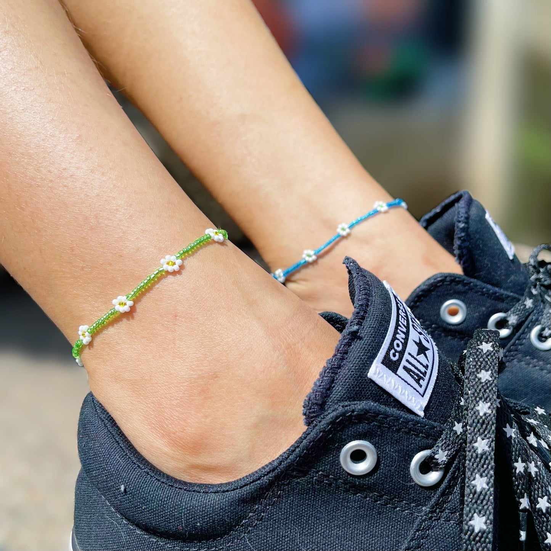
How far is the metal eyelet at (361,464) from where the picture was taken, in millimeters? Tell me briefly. Estimated at 301 millimeters.
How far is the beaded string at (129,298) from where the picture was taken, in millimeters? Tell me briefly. Estimated at 300 millimeters.
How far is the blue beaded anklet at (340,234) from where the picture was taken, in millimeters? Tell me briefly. Estimated at 414 millimeters.
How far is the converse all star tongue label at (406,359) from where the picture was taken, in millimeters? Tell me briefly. Estimated at 309 millimeters.
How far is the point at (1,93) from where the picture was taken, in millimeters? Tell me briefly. Estimated at 292 millimeters.
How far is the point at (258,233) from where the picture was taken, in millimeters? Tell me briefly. Estimated at 423 millimeters.
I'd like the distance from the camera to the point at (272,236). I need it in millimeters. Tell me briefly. It's 421 millimeters away.
